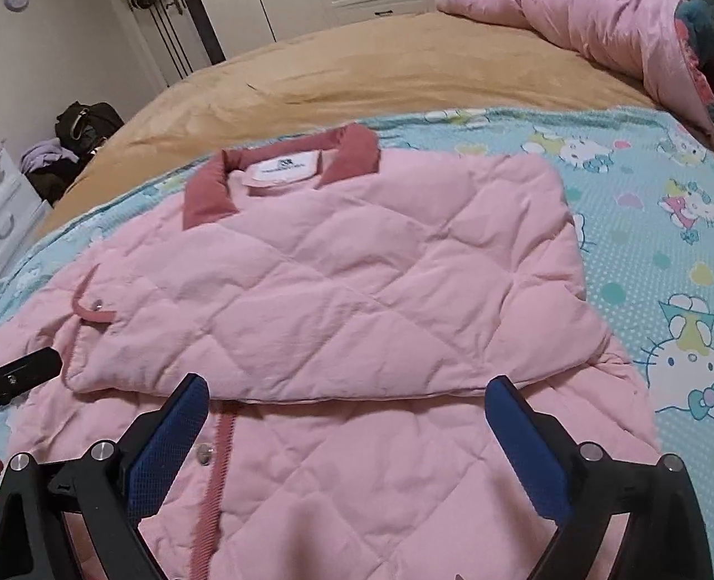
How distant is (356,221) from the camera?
0.794 ft

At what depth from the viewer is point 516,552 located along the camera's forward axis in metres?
0.113

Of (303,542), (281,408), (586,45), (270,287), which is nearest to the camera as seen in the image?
(303,542)

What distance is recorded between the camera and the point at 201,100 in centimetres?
84.6

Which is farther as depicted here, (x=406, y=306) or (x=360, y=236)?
(x=360, y=236)

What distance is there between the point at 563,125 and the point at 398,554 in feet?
1.656

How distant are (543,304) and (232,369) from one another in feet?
0.622

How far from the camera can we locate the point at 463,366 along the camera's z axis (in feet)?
0.569

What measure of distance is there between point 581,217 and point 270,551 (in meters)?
0.360

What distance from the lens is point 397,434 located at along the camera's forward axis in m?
0.174

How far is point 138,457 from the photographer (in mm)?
63

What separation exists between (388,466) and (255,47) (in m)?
2.671

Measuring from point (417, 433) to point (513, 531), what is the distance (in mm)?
77

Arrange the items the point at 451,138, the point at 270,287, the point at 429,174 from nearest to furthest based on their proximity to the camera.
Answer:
the point at 270,287 < the point at 429,174 < the point at 451,138

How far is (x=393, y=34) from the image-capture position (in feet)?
2.965

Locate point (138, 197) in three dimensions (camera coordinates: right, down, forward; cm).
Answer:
(-37.3, -15.8, 48.5)

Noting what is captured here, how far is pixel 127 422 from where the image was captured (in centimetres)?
21.4

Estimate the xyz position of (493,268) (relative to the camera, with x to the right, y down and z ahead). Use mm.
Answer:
(88, -14, 207)

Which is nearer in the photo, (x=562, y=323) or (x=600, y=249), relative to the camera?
(x=562, y=323)

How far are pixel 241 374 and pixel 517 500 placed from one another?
168 mm

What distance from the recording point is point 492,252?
0.214 meters

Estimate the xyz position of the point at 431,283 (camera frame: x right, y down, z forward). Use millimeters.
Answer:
(45, -4, 206)
